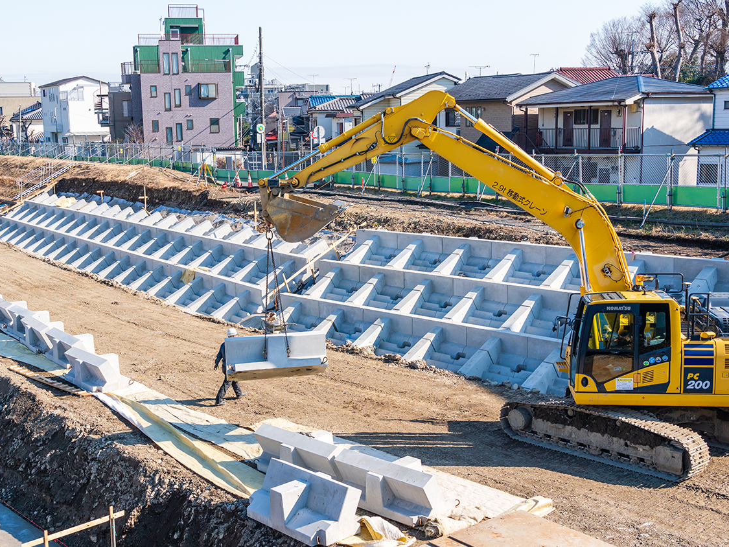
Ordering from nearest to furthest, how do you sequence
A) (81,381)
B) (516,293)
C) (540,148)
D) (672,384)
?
(672,384) < (81,381) < (516,293) < (540,148)

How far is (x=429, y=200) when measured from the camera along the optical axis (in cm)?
2813

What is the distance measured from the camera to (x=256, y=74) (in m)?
77.2

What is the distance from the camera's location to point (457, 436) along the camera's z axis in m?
12.7

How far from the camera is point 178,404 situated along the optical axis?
14.3 meters

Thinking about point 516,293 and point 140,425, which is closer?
point 140,425

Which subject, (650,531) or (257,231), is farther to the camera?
(257,231)

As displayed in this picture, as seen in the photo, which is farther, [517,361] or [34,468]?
[517,361]

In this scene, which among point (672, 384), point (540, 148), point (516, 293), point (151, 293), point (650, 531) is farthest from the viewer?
point (540, 148)

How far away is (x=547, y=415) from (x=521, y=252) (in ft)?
28.2

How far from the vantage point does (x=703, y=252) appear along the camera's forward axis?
62.8ft

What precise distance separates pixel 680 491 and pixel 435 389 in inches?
228

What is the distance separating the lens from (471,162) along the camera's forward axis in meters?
12.9

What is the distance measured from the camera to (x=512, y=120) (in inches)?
1497

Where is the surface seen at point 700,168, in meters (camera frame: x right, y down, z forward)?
(12.51, -3.91, 29.19)

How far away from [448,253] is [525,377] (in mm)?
6049

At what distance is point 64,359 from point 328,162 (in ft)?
25.0

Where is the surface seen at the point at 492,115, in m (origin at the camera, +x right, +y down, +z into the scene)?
(6.38, -7.86, 38.59)

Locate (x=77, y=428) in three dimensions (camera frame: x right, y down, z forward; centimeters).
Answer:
(-485, 261, 1286)

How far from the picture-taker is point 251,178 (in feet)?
120

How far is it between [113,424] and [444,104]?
25.3 ft

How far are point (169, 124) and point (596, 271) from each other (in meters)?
49.1

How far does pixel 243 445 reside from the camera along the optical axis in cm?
1220
